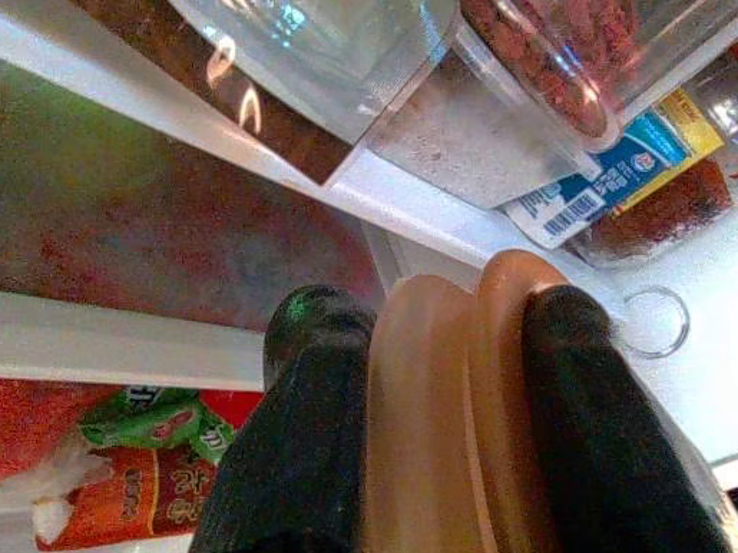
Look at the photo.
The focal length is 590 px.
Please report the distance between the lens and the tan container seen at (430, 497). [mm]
It's roughly 67 millimeters from the lens.
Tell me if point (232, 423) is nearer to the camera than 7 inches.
Nope
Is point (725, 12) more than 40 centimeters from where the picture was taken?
Nope
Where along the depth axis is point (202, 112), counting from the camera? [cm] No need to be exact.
About 13 centimeters from the camera.
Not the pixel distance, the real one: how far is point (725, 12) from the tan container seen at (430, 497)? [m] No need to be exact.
Looks like 0.17 meters.
